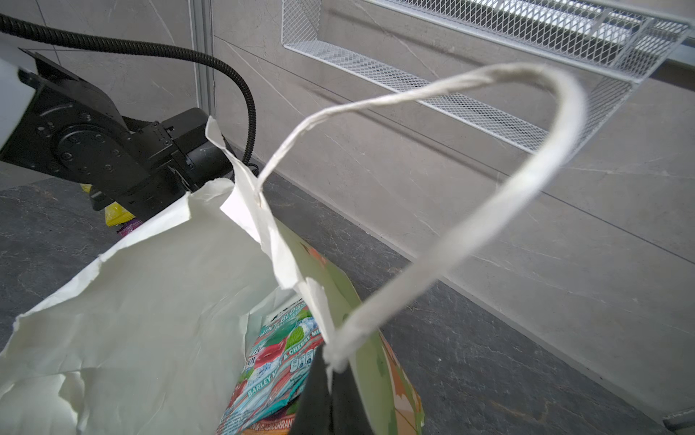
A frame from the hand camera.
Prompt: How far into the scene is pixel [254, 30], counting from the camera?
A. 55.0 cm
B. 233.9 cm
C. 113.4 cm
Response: A

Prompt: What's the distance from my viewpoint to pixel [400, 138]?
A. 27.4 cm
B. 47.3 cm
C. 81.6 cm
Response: B

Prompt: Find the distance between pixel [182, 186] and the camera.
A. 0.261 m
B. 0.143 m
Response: A

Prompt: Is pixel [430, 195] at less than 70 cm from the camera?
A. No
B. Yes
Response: B

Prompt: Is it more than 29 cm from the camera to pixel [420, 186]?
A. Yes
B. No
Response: A

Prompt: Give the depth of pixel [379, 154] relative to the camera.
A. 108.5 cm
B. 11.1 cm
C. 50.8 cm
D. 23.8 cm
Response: C

